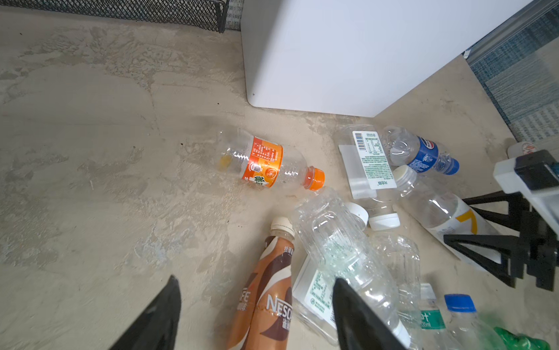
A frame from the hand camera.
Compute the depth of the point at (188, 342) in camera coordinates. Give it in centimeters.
Around 24.0 centimeters.

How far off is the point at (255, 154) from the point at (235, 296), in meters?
Around 0.161 meters.

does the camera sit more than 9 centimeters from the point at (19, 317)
Yes.

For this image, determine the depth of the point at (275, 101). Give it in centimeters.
Around 35.2 centimeters.

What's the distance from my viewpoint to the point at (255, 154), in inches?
Around 10.7 inches.

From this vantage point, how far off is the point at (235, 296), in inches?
Around 10.7 inches.

